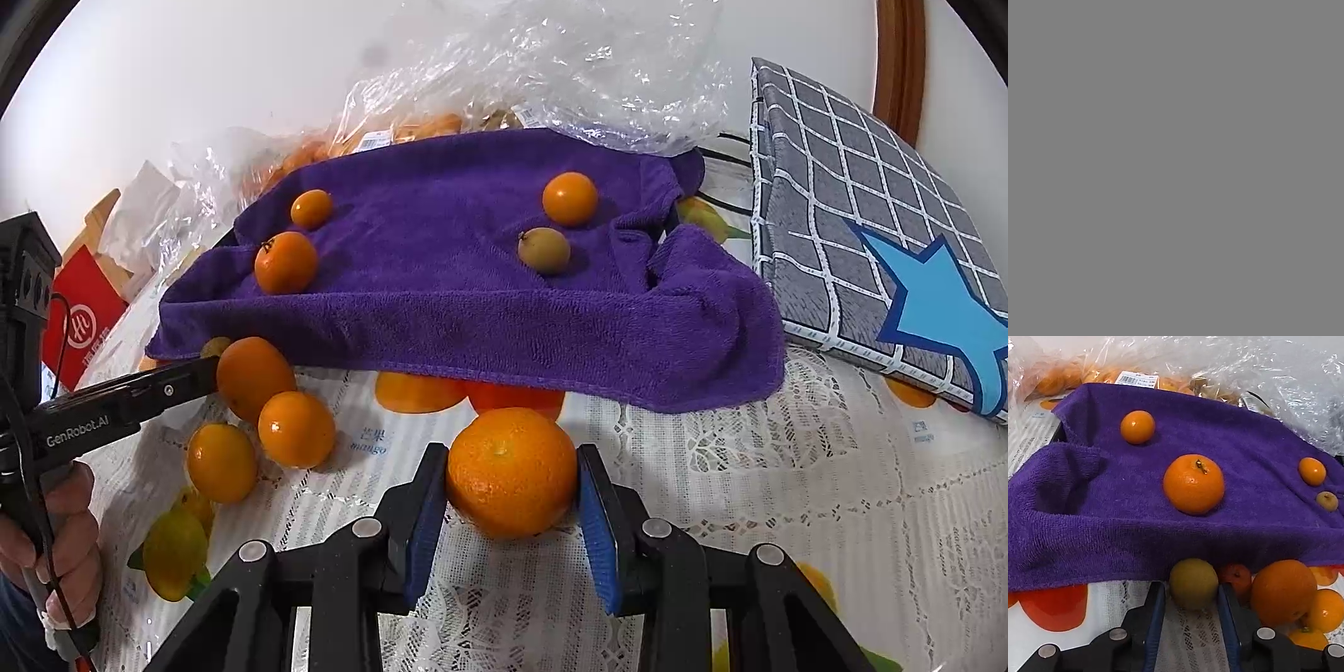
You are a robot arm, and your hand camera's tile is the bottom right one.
Quick check: how far is the greenish fruit @ (1193,581) from the plastic bags @ (1214,339) in mm?
=> approx 385 mm
Estimate the distance between the camera and the plastic bags @ (1214,339). Measure in mm.
=> Roughly 296 mm.
Quick check: width of the greenish fruit @ (1193,581) in mm?
=> Probably around 25 mm.
What's the range from the camera to the greenish fruit @ (1193,581) in mm?
=> Roughly 113 mm from the viewpoint.
